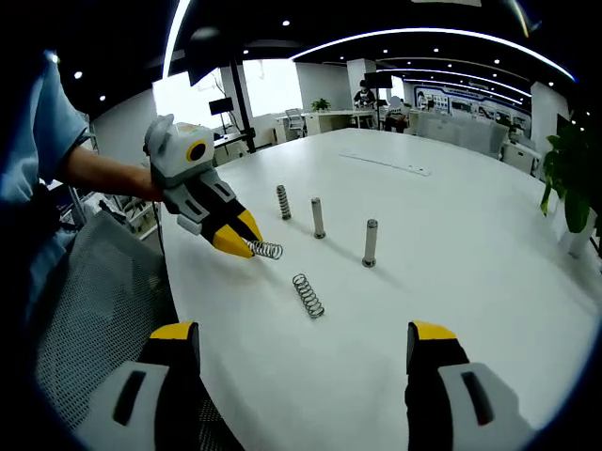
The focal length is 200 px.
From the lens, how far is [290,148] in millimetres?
809

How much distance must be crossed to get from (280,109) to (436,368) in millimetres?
5464

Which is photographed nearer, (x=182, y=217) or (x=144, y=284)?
(x=182, y=217)

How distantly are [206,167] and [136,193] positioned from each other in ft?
0.365

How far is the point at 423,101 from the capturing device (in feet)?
14.980

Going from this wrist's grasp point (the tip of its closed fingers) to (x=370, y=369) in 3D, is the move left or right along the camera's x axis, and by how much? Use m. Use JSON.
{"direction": "right", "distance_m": 0.050}

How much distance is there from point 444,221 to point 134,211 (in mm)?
3621

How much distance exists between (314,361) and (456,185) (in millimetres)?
475

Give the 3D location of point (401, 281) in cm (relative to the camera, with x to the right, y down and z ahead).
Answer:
(10.7, 5.4, 19.8)

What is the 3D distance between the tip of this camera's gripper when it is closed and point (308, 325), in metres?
0.056

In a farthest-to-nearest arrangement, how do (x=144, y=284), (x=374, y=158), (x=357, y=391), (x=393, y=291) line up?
(x=374, y=158) → (x=144, y=284) → (x=393, y=291) → (x=357, y=391)

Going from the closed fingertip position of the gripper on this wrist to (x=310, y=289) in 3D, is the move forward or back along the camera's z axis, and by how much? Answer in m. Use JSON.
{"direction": "forward", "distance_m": 0.073}

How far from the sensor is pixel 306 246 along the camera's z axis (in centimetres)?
27.0

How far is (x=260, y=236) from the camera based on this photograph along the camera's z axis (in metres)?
0.236

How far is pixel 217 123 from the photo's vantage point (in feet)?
12.089

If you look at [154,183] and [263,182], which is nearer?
[154,183]

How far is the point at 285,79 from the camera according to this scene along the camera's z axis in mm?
4017

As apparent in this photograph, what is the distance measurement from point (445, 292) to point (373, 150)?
593 mm

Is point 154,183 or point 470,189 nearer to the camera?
point 154,183

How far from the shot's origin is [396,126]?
3512 mm

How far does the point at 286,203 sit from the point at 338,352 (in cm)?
23.6

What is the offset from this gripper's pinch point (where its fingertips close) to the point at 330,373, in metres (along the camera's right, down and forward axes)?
(0.017, 0.054, 0.008)

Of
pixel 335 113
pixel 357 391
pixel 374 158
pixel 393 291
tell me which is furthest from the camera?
pixel 335 113

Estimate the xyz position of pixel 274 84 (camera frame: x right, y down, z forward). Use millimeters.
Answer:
(-767, -3775, 3949)

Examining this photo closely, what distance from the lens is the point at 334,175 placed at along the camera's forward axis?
476mm

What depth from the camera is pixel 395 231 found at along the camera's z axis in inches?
10.53

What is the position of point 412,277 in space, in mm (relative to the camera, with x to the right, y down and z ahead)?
(122, 51, 198)
